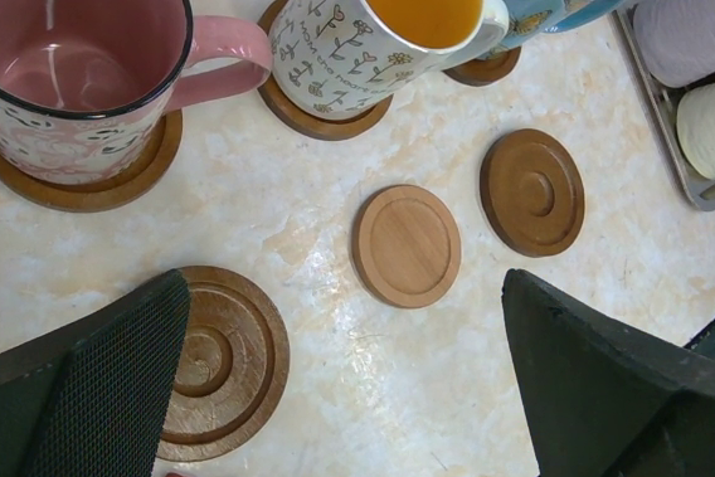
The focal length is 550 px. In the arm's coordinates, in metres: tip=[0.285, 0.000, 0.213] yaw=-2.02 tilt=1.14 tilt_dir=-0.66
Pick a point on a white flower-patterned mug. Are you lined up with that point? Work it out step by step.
White flower-patterned mug: at (374, 44)
Spot straight below the gripper: (210, 314)
Gap right in the picture ≈ 0.055 m
Gap up in the picture ≈ 0.131 m
Picture right, in the arm's axes = (cos(yaw), sin(yaw)) = (cos(-2.02), sin(-2.02)) = (-0.434, -0.901)
Picture up, in the arm's axes = (-sin(yaw), cos(yaw)) = (0.901, -0.434)
Move = gap right × picture right + gap up × picture up = 0.055 × (-0.434, -0.901) + 0.131 × (0.901, -0.434) = (0.094, -0.106) m
New position = tip + move = (0.285, 0.000) + (0.094, -0.106) = (0.379, -0.106) m
Length of the move = √(0.094² + (-0.106)²) = 0.142 m
Lined up (within 0.02 m)? 0.142 ≥ 0.02, so no
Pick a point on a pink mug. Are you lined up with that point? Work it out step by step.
Pink mug: at (71, 32)
Spot straight below the gripper: (210, 314)
Gap right in the picture ≈ -0.087 m
Gap up in the picture ≈ 0.144 m
Picture right, in the arm's axes = (cos(yaw), sin(yaw)) = (cos(-2.02), sin(-2.02)) = (-0.434, -0.901)
Picture up, in the arm's axes = (-sin(yaw), cos(yaw)) = (0.901, -0.434)
Move = gap right × picture right + gap up × picture up = -0.087 × (-0.434, -0.901) + 0.144 × (0.901, -0.434) = (0.168, 0.016) m
New position = tip + move = (0.285, 0.000) + (0.168, 0.016) = (0.453, 0.016) m
Length of the move = √(0.168² + 0.016²) = 0.169 m
Lined up (within 0.02 m)? 0.169 ≥ 0.02, so no
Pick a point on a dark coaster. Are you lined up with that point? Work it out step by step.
Dark coaster: at (107, 194)
Spot straight below the gripper: (210, 314)
Gap right in the picture ≈ -0.061 m
Gap up in the picture ≈ 0.065 m
Picture right, in the arm's axes = (cos(yaw), sin(yaw)) = (cos(-2.02), sin(-2.02)) = (-0.434, -0.901)
Picture up, in the arm's axes = (-sin(yaw), cos(yaw)) = (0.901, -0.434)
Move = gap right × picture right + gap up × picture up = -0.061 × (-0.434, -0.901) + 0.065 × (0.901, -0.434) = (0.085, 0.027) m
New position = tip + move = (0.285, 0.000) + (0.085, 0.027) = (0.370, 0.027) m
Length of the move = √(0.085² + 0.027²) = 0.089 m
Lined up (within 0.02 m)? 0.089 ≥ 0.02, so no
